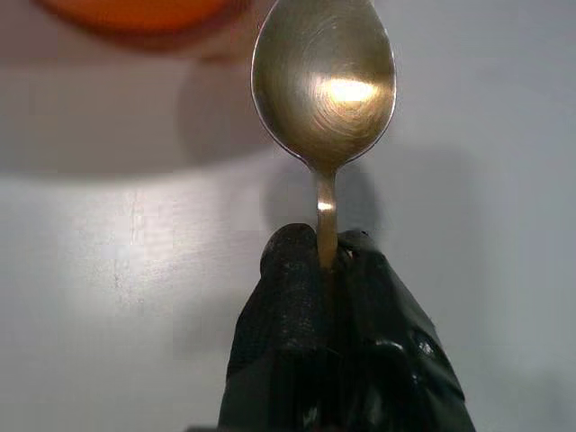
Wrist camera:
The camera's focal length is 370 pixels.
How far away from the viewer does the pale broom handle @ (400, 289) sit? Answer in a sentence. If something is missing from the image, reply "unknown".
unknown

